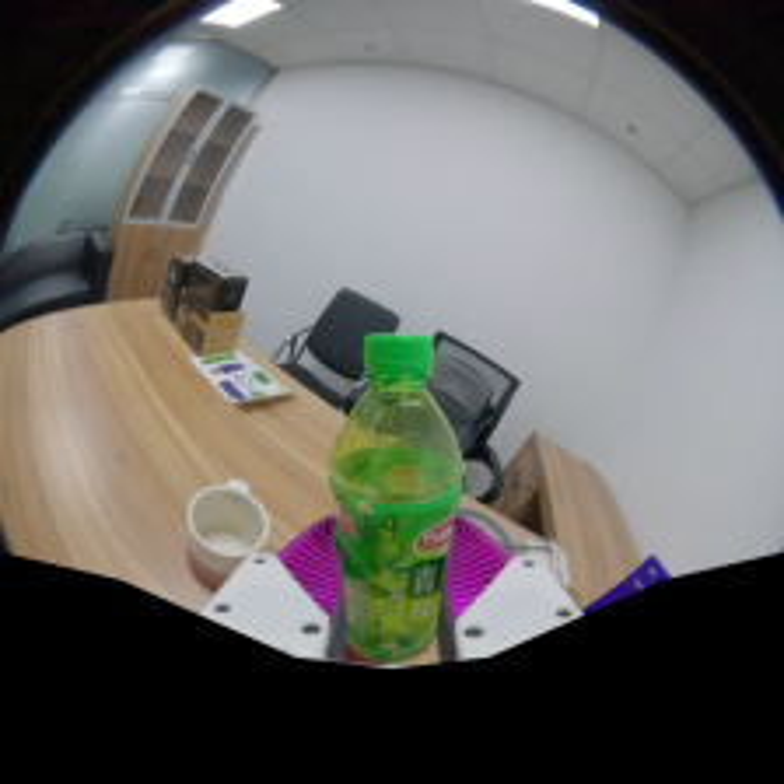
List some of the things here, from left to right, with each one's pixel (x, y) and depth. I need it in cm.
1. cardboard box: [208, 334]; 49.5 cm
2. black box: [222, 288]; 46.8 cm
3. white mug: [229, 523]; 24.8 cm
4. black office chair: [337, 337]; 146.9 cm
5. black office chair: [474, 393]; 109.0 cm
6. wooden side cabinet: [551, 491]; 75.1 cm

